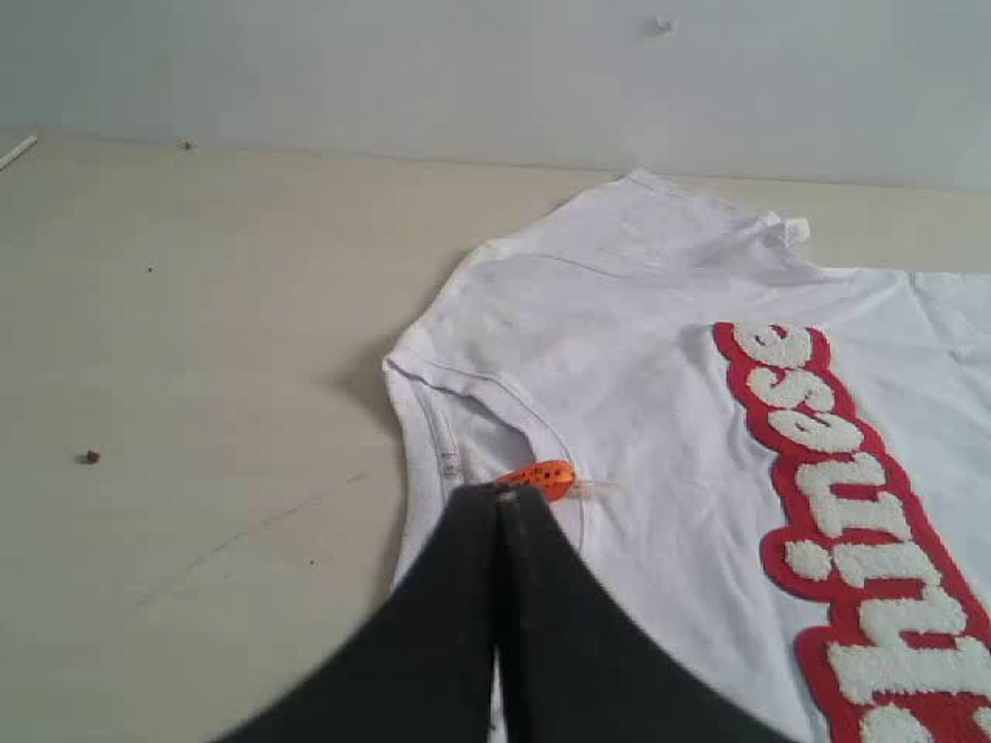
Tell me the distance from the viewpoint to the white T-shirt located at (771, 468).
38 cm
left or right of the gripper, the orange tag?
Right
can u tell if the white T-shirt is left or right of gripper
Right
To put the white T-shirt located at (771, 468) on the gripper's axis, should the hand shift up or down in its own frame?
Down
